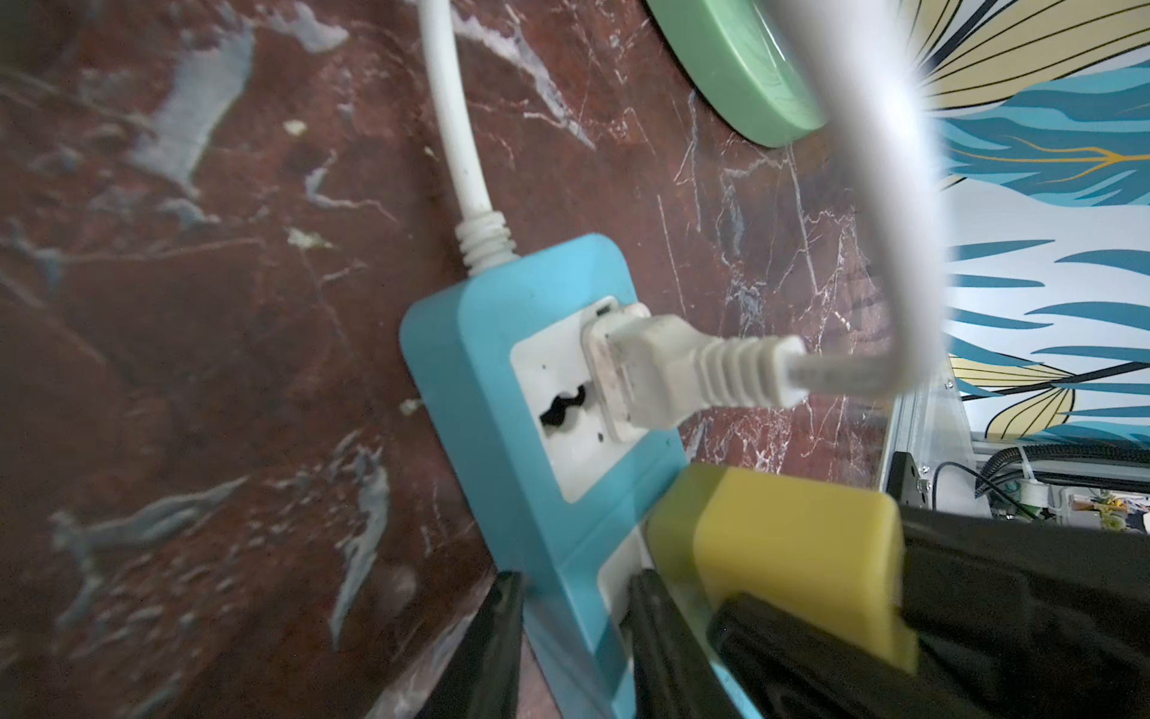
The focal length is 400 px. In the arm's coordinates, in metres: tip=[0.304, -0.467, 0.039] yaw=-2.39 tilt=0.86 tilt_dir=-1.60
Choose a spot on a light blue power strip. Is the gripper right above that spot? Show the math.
Light blue power strip: pixel (553, 540)
Where the gripper would land: (573, 586)
Gap right in the picture: about -0.013 m
Gap up in the picture: about 0.014 m
Picture right, in the arm's axes = (cos(yaw), sin(yaw)) = (cos(-2.39), sin(-2.39)) = (-0.731, -0.683)
Picture up, in the arm's axes = (-sin(yaw), cos(yaw)) = (0.683, -0.731)
Move = gap right * picture right + gap up * picture up = -0.013 * (-0.731, -0.683) + 0.014 * (0.683, -0.731) = (0.019, -0.001) m
New position = tip + move = (0.304, -0.467) + (0.019, -0.001) = (0.323, -0.468) m
Length of the move = sqrt(0.019^2 + (-0.001)^2) = 0.019 m
Lined up (within 0.02 m)? 0.019 < 0.02, so yes
